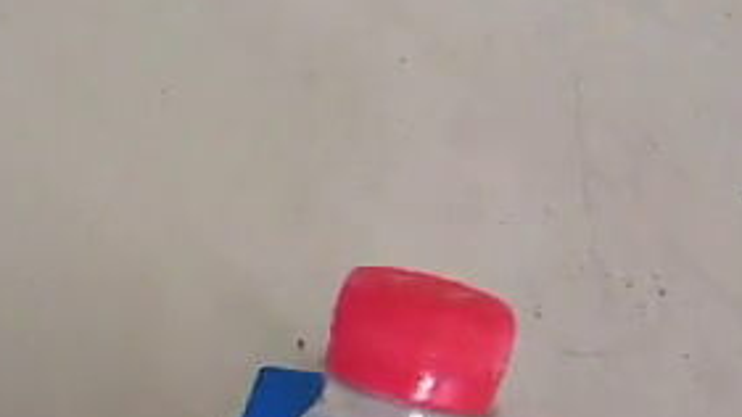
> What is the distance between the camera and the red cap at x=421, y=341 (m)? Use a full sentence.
The red cap at x=421, y=341 sits 0.22 m from the camera.
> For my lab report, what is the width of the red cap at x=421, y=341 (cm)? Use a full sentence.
The red cap at x=421, y=341 has a width of 3 cm.
